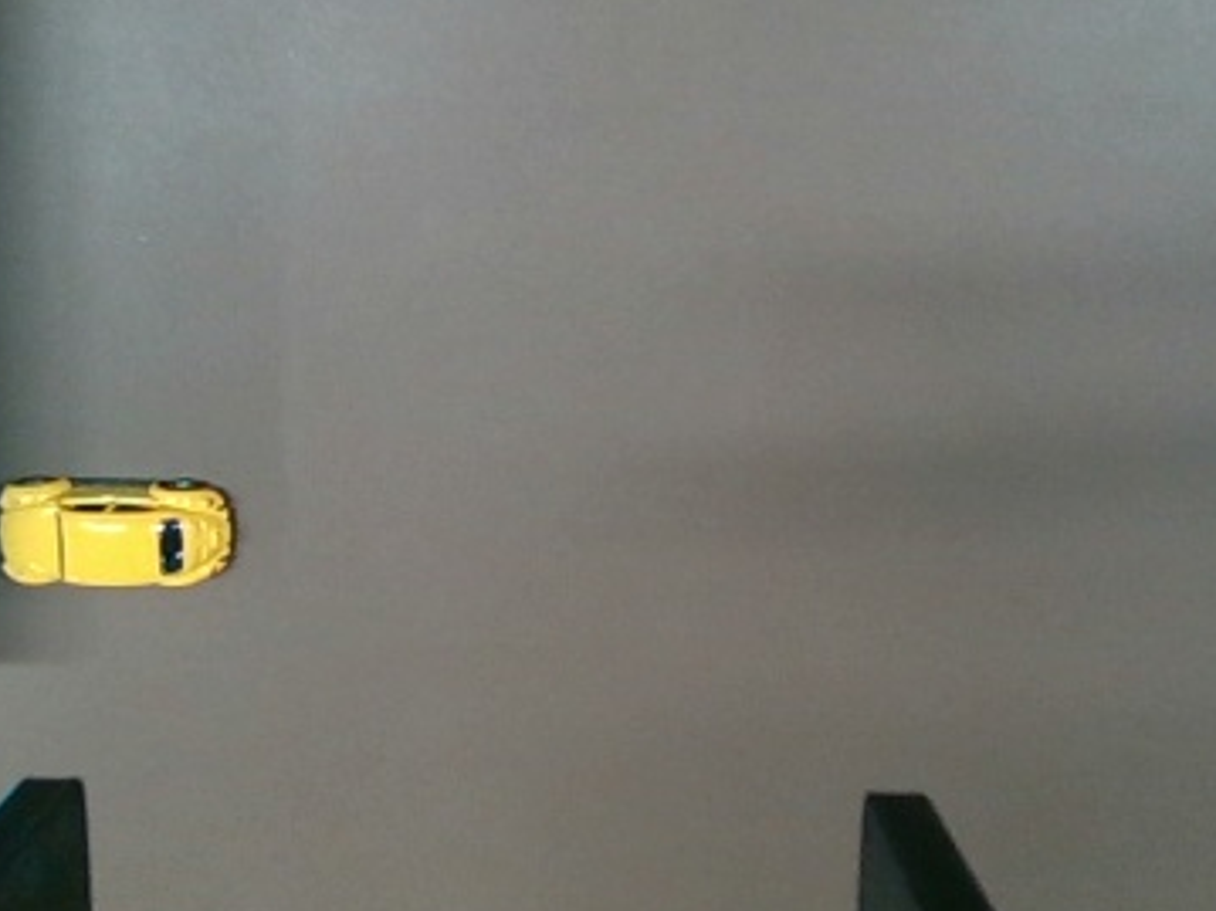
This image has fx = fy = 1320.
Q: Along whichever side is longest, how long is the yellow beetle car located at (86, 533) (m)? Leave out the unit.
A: 0.104
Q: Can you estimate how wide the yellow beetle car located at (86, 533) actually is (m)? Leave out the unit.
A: 0.046
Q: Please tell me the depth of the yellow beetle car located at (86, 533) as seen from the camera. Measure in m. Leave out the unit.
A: 0.589
